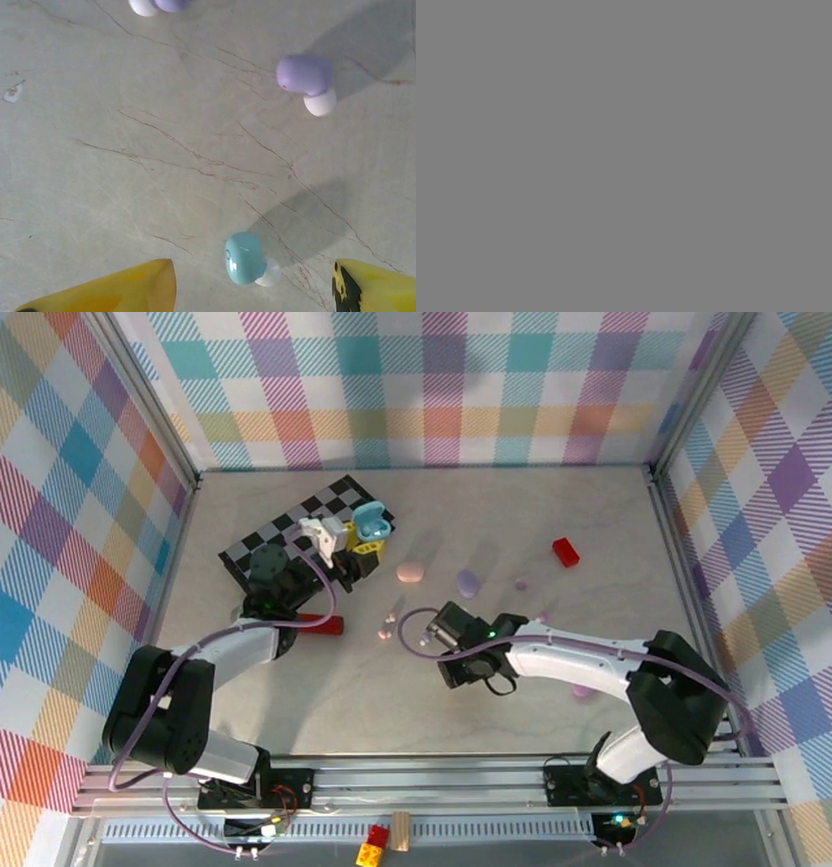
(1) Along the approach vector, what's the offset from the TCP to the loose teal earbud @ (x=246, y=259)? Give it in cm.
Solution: 2.4 cm
